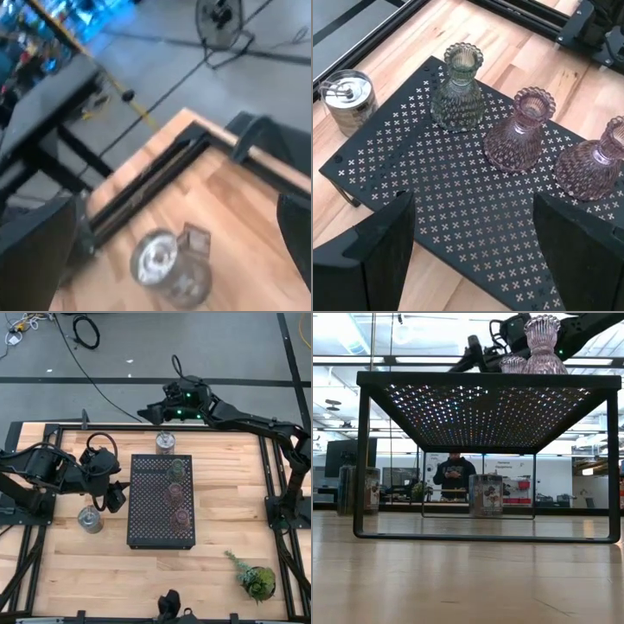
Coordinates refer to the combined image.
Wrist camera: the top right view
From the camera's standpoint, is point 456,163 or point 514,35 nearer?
point 456,163

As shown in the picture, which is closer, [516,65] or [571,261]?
[571,261]

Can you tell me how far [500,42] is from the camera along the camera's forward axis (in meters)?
0.612

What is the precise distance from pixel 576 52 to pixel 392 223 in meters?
0.638

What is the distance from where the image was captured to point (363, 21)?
6.163ft

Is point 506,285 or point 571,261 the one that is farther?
point 506,285

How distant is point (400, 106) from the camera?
0.350 m

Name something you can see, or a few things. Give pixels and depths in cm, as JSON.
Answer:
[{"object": "silvery metal holder", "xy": [348, 102], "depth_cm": 40.4}, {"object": "matt black perforated metal tray", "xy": [457, 215], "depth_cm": 29.7}]

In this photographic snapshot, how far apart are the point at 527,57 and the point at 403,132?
0.378 m

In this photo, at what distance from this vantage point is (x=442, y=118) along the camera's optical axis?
0.334 meters

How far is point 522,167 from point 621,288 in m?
0.259

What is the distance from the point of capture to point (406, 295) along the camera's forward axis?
0.375m

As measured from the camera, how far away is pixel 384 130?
33.2 cm

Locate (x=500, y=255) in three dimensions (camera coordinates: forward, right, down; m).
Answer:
(0.283, 0.032, 0.102)

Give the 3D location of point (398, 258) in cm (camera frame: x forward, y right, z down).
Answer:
(8.0, -2.1, 3.0)

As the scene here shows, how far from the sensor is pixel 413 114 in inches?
13.67

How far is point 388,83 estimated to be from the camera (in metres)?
0.535
